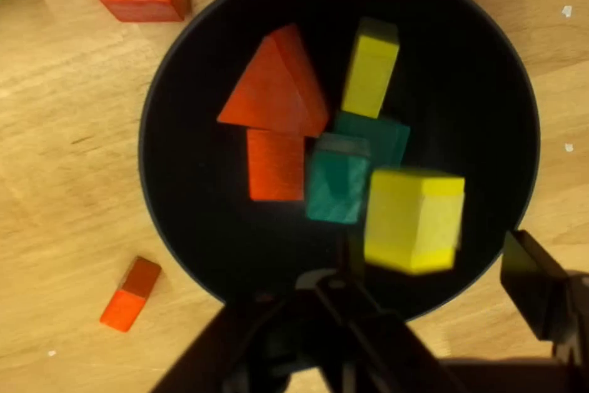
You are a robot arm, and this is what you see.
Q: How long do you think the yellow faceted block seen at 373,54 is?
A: About 4.3 cm.
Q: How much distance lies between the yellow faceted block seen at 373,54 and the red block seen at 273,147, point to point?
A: About 6.1 cm.
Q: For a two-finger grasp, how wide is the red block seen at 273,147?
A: About 2.5 cm.
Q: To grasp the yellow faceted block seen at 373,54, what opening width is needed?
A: About 1.9 cm.
